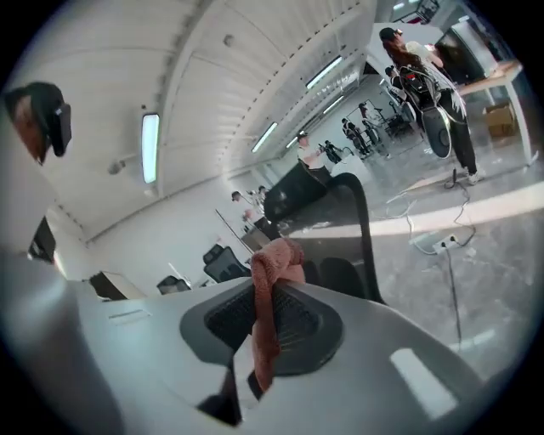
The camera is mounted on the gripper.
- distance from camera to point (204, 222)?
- 123.4in.
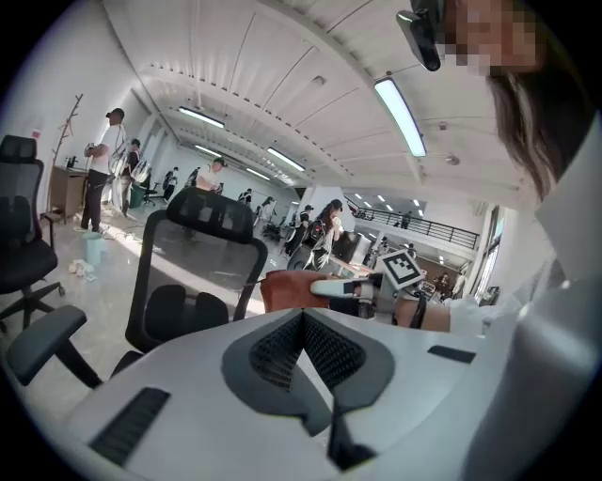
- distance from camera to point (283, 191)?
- 215.4in.
